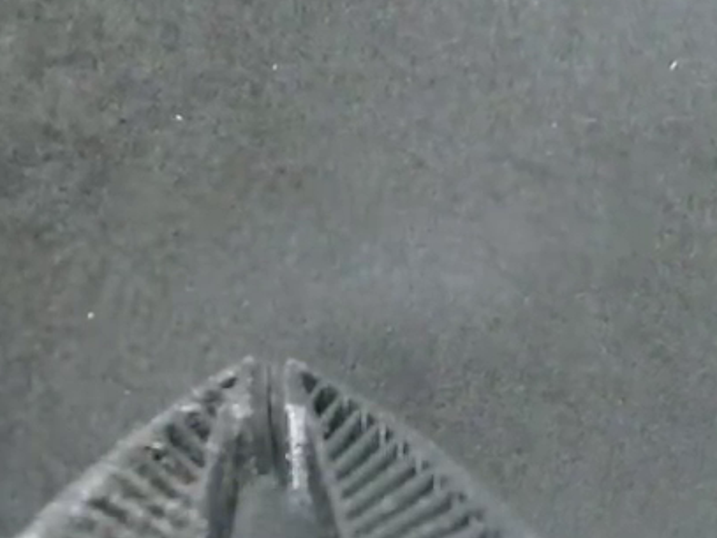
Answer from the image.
the spot at (421, 450) compared to the spot at (464, 14), nearer	spot at (421, 450)
the spot at (554, 71) camera distance (cm)	18.4
the spot at (164, 74) depth (cm)	16.3
the spot at (363, 46) depth from viewpoint (cm)	17.4
estimated 3D distance, the spot at (504, 216) to the spot at (363, 46) (cm)	4.8
